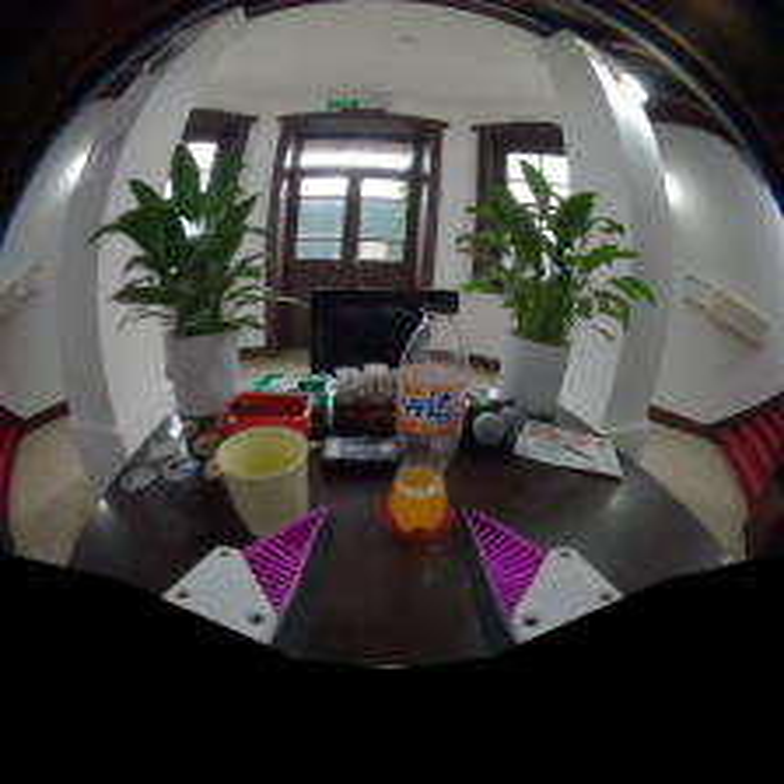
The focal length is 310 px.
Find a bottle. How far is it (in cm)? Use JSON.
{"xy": [435, 365], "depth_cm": 23.2}
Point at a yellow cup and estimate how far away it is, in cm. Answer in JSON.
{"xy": [250, 488], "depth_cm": 23.8}
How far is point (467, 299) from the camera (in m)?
3.46
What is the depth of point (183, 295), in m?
0.44
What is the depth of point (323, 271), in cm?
352.1
